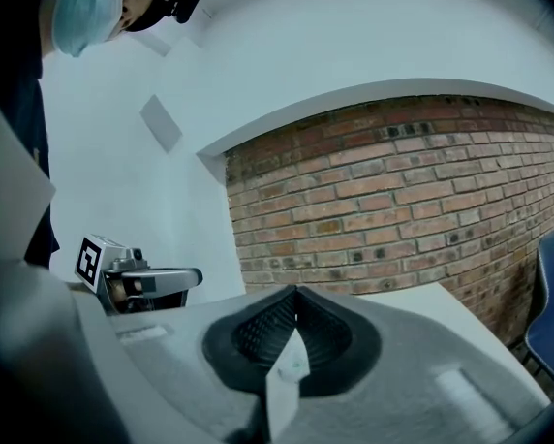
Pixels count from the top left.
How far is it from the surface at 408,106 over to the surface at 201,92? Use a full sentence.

The segment joining the surface at 408,106 and the surface at 201,92 has a length of 91.8 centimeters.

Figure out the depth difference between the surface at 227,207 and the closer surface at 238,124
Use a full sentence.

Seen from the camera, the surface at 227,207 lies further off than the surface at 238,124 by about 22.5 centimeters.

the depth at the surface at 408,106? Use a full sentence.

The surface at 408,106 sits 32.9 centimeters from the camera.

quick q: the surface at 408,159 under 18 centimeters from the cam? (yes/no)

No.

